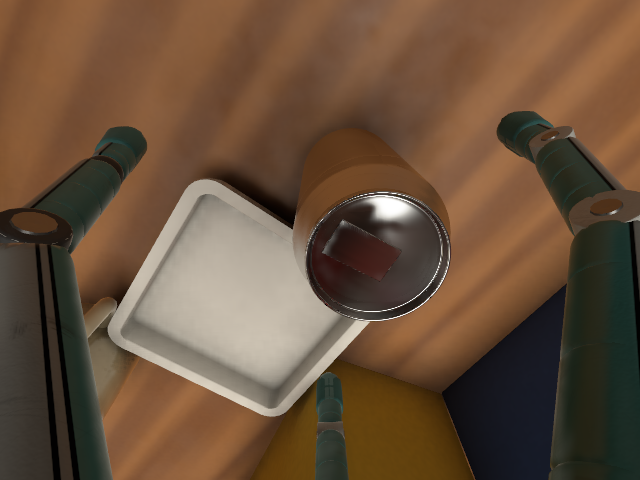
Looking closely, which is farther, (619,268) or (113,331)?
(113,331)

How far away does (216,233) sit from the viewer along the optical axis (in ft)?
0.830

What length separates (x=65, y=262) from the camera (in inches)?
2.96

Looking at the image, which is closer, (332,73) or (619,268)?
(619,268)

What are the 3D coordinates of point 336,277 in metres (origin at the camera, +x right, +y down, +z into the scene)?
(0.006, 0.013, 0.127)

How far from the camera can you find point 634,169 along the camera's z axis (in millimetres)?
239

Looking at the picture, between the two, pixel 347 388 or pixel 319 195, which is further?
pixel 347 388

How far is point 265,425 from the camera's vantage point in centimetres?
33.8

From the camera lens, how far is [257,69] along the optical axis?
0.701 ft

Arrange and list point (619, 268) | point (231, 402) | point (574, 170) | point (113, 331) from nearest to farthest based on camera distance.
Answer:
point (619, 268) → point (574, 170) → point (113, 331) → point (231, 402)

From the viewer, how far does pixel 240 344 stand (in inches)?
11.56

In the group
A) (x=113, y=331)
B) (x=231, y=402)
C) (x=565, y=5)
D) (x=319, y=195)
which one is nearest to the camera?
(x=319, y=195)

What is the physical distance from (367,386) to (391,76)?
9.05 inches

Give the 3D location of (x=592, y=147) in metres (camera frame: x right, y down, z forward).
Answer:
(0.178, -0.061, 0.233)

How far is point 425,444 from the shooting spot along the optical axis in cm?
26.1

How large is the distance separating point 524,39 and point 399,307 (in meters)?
0.184

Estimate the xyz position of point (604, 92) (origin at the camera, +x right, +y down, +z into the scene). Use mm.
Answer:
(175, -91, 220)

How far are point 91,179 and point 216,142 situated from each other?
0.134 meters

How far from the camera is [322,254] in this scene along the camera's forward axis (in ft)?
0.403

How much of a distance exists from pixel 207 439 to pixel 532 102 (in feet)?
1.278

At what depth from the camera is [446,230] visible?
116mm

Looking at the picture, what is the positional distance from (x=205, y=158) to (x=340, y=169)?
0.459 feet

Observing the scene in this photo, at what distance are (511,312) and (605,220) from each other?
0.785ft
